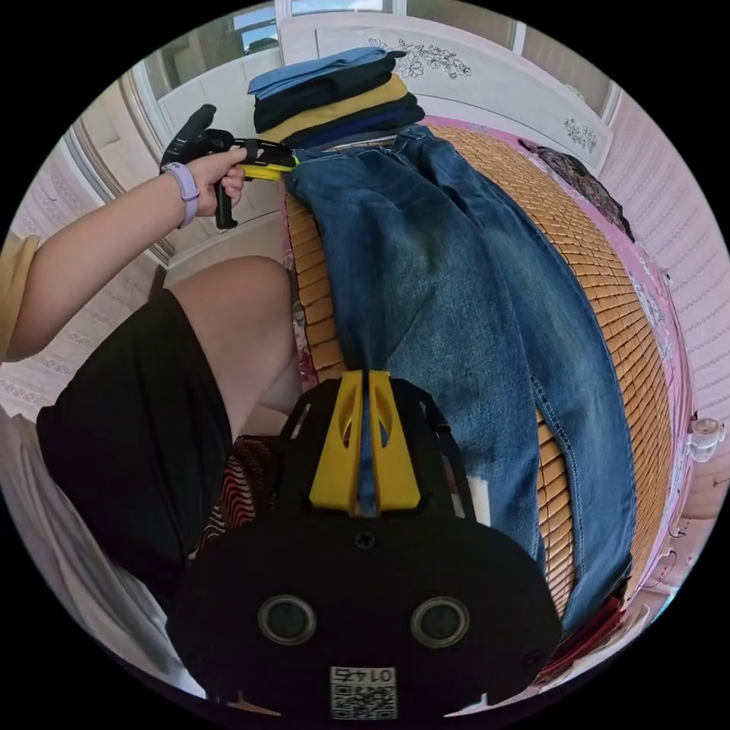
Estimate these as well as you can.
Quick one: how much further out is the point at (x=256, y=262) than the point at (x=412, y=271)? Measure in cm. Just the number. 5
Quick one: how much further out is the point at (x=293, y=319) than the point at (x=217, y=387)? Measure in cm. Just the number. 6
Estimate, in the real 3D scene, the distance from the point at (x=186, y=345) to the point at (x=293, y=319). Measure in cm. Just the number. 11
